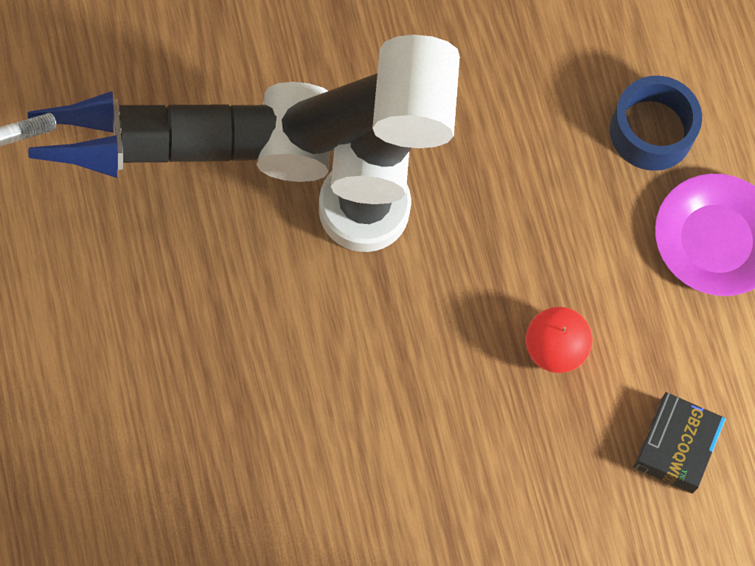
Is the bolt at [27, 128] less than 3 feet out from the lens? Return a boolean.

false

The bolt at [27, 128] to pixel [671, 460], how far?

2.5 feet

From the camera, how far is pixel [368, 62]?

7.2 feet

Estimate how far from the lens the box at [679, 442] is.

6.7 feet

